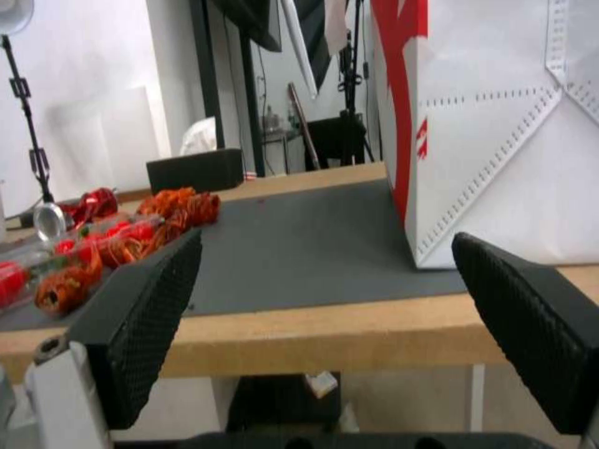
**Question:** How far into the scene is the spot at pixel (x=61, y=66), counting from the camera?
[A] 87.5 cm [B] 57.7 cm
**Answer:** [A] 87.5 cm

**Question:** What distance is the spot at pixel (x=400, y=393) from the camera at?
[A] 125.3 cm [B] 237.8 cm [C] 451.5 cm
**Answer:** [A] 125.3 cm

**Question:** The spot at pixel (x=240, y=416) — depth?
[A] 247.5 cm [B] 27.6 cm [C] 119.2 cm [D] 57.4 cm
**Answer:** [C] 119.2 cm

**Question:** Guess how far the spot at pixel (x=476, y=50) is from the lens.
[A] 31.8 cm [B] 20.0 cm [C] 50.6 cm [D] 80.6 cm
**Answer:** [B] 20.0 cm

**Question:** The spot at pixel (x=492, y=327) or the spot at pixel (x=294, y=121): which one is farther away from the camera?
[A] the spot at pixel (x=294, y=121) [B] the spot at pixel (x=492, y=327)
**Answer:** [A] the spot at pixel (x=294, y=121)

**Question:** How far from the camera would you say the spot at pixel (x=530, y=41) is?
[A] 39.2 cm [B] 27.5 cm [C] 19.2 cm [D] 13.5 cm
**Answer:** [C] 19.2 cm

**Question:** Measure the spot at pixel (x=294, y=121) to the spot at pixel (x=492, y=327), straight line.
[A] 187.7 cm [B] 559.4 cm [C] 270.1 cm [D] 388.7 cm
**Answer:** [C] 270.1 cm

